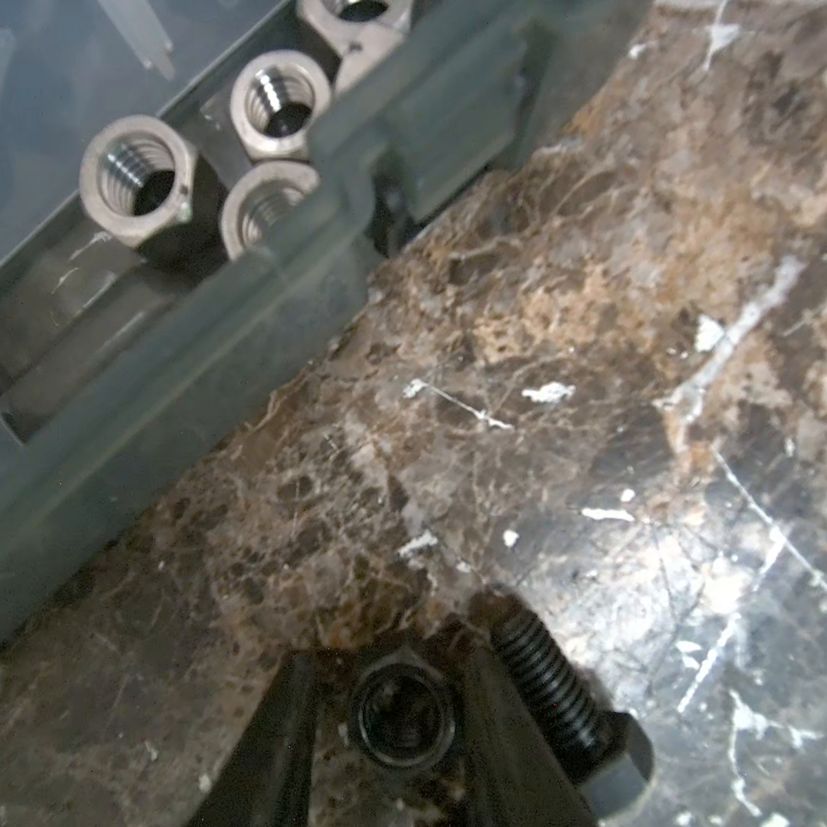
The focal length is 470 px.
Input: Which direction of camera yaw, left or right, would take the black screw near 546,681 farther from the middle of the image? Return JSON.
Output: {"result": "left"}
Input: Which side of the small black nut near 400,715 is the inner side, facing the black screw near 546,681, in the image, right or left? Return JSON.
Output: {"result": "right"}
